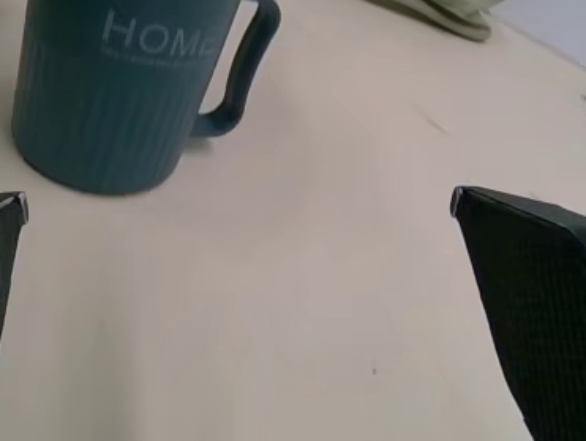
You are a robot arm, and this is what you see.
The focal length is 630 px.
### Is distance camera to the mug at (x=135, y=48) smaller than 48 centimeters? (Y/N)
Y

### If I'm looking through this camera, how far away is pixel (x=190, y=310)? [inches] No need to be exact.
9 inches

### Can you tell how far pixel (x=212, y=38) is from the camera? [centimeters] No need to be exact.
22 centimeters

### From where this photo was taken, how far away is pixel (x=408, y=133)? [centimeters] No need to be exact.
41 centimeters

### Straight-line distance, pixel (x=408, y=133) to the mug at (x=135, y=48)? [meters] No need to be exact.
0.24 meters

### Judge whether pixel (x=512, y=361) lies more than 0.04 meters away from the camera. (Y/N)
Y

